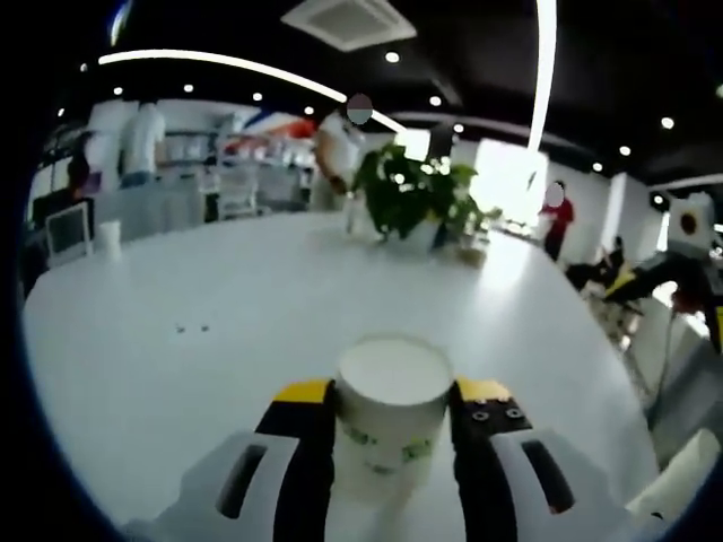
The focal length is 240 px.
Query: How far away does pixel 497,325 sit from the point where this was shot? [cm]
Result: Roughly 35.9 cm.
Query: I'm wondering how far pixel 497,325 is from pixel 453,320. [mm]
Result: Roughly 80 mm.
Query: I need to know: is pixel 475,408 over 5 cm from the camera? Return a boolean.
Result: True
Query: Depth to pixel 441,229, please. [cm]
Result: Roughly 69.7 cm.
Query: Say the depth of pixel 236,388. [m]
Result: Roughly 0.166 m.
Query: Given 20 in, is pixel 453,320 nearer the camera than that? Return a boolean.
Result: True
